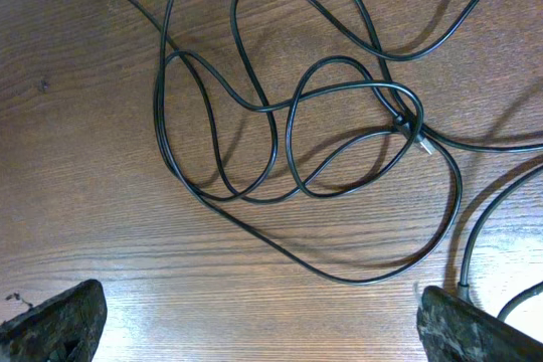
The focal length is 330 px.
Tell me how much farther the gripper must advance to line up with the small silvery connector at pixel 427,146.
125 millimetres

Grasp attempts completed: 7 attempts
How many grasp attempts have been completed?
A total of 7 grasp attempts have been completed.

Find the gripper-frame vertical offset from the pointing axis to the small silvery connector at pixel 427,146.
Up by 5 millimetres

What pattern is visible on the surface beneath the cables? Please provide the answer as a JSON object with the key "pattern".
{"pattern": "wood grain"}

For the small silvery connector at pixel 427,146, what's the left/right correction for the gripper?
Right by 103 millimetres

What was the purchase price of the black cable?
The purchase price of the cable cannot be determined from the photo.

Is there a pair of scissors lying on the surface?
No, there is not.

